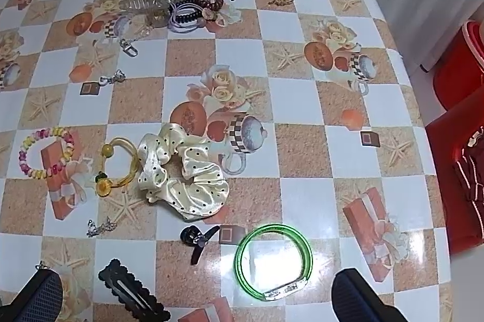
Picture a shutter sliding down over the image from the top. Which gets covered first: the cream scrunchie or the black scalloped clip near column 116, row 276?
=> the cream scrunchie
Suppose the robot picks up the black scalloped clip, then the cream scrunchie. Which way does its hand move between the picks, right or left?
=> right
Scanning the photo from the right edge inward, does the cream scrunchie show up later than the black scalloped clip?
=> no
